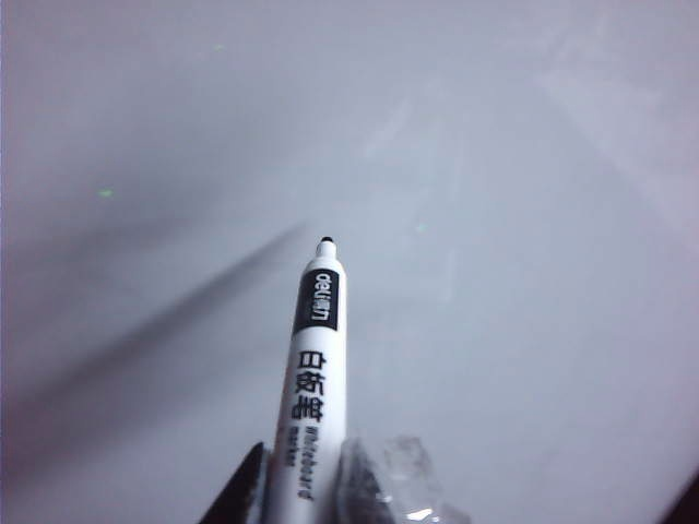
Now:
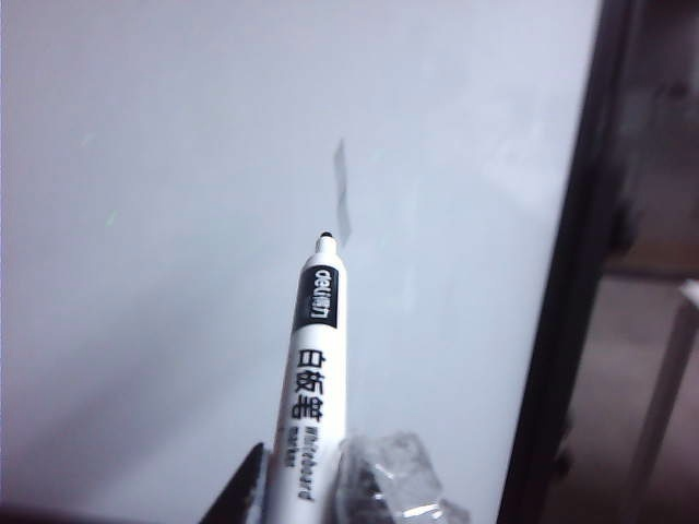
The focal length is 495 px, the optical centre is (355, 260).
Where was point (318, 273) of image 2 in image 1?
moved
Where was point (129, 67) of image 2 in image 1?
[22, 110]
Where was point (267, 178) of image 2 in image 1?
[271, 288]
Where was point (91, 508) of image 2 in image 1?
out of view
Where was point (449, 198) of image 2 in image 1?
[574, 335]
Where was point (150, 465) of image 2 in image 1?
out of view
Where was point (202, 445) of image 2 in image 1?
out of view
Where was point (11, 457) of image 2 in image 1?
out of view
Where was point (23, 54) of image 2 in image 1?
out of view
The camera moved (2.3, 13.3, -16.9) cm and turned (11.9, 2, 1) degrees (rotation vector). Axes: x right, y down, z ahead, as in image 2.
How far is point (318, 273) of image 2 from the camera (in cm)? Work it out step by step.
In image 1: it moved, so can't triangulate
Depth ≈ 13.7 cm
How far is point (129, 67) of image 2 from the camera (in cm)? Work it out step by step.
In image 1: (22, 110)
Lens distortion: small
With the camera's turn undone = (22, 110) rotated by (-11.9, -2, -1) degrees = (8, 221)
Parallax in y = 221 - 67 = 154 px
Pixels from centre = 221 - 260 = -39 px
Depth = (focal length * move down - pixels from centre * move ahead) / parallax = (495 * 13.3 - (-39) * (-16.9)) / 154 = (6583.5 - 659.1) / 154 = 5924.4 / 154 = 38.5 cm
